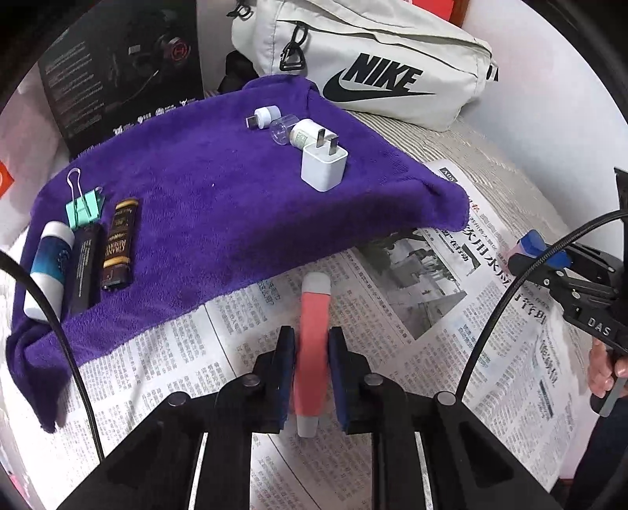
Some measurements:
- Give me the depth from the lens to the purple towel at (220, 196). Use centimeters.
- 16.4 centimeters
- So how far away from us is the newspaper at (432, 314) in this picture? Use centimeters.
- 14.0 centimeters
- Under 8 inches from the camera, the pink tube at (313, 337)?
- yes
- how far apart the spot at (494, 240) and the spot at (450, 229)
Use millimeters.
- 59 millimeters
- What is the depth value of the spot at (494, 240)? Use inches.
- 6.9 inches
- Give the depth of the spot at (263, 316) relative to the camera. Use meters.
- 0.131 meters
